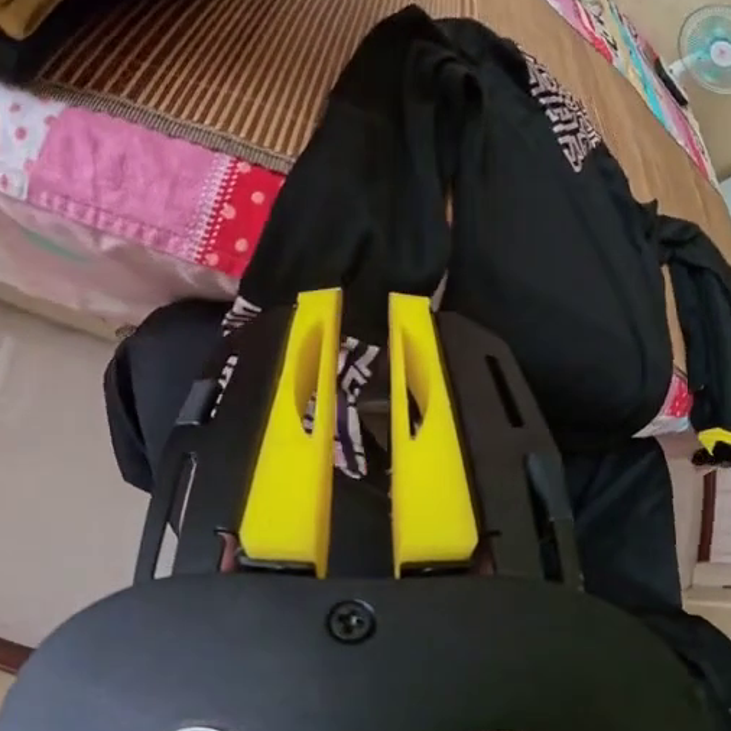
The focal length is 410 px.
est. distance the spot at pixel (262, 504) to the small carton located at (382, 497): Not in this picture
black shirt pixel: (525, 234)
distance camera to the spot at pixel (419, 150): 27.3 cm
